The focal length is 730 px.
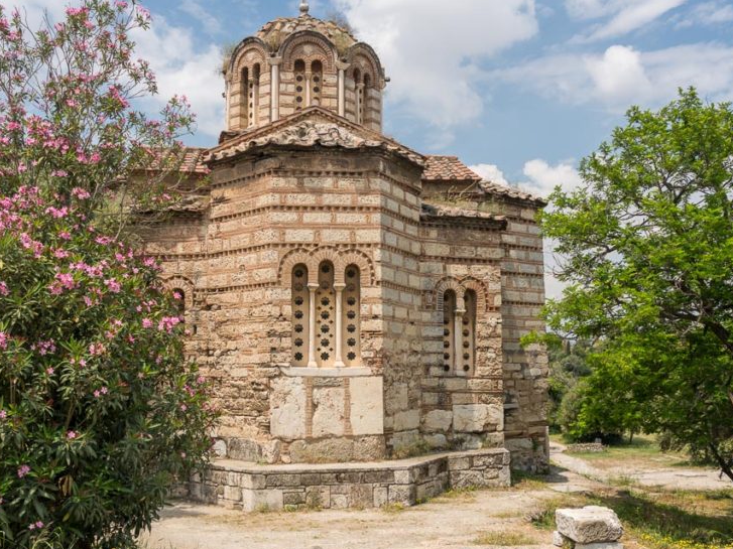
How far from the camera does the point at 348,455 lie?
11.7m

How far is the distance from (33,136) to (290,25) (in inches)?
449

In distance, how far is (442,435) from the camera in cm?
1374

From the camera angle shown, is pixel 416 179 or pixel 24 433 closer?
pixel 24 433

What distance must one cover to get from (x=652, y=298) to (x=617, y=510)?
13.1 feet

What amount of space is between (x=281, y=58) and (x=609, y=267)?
10030 millimetres

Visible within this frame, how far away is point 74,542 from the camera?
593cm

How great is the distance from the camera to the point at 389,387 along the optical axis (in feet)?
40.6

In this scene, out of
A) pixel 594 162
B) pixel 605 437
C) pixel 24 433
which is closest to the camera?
pixel 24 433

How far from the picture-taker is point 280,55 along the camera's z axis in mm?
17586

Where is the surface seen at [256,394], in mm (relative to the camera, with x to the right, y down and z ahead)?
(-1818, 1983, 11881)

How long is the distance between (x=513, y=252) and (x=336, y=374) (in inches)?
257

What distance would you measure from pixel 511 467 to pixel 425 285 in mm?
4947

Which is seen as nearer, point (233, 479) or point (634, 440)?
point (233, 479)

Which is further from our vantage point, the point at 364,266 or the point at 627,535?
the point at 364,266

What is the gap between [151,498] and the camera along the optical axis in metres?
6.39

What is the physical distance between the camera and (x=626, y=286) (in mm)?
10726

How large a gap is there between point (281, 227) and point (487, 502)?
5.77 metres

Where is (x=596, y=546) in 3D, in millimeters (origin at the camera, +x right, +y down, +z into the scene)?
(2752, 3264, 8697)

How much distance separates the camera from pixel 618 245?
1118cm

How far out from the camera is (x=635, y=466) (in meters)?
21.2

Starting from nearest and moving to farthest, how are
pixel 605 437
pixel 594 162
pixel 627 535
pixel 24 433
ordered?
1. pixel 24 433
2. pixel 627 535
3. pixel 594 162
4. pixel 605 437

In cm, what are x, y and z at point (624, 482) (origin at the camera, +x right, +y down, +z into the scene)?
(602, 486, 1702)
